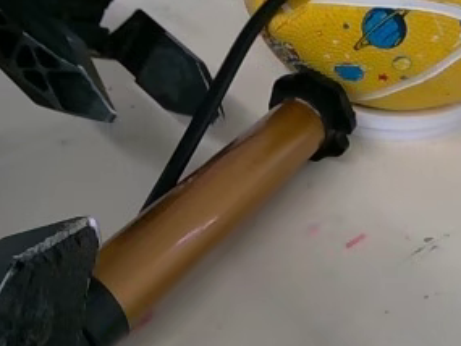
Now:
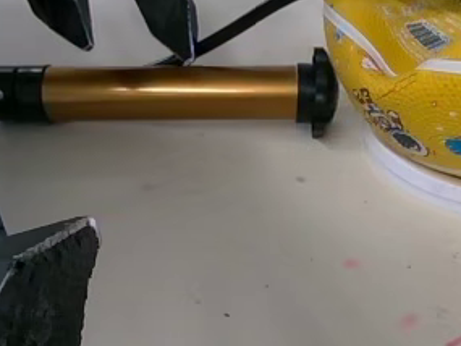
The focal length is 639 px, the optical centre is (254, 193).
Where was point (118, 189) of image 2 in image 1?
[41, 145]
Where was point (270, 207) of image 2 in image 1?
hidden
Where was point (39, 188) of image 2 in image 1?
out of view
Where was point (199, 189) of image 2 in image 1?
[118, 138]
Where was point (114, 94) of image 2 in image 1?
hidden
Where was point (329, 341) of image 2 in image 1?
[246, 253]
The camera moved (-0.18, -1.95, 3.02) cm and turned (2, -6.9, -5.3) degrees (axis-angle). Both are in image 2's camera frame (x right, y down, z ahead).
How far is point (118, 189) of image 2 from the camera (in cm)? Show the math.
In image 1: (41, 145)
Lens distortion: small
Without the rotation = (41, 145) rotated by (-2, 6.9, 5.3) degrees = (128, 153)
Parallax in y = 153 − 189 = -36 px
Pixels from centre = 153 − 193 = -40 px
Depth = (focal length × move down − pixels from centre × move ahead) / parallax = (639 × (-1.95) − (-40) × 3.02) / (-36) = (-1246.05 − (-120.8)) / (-36) = -1125.25 / (-36) = 31.3 cm
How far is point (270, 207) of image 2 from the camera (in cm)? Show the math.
In image 1: hidden, so can't triangulate
Depth by eye ≈ 29.6 cm
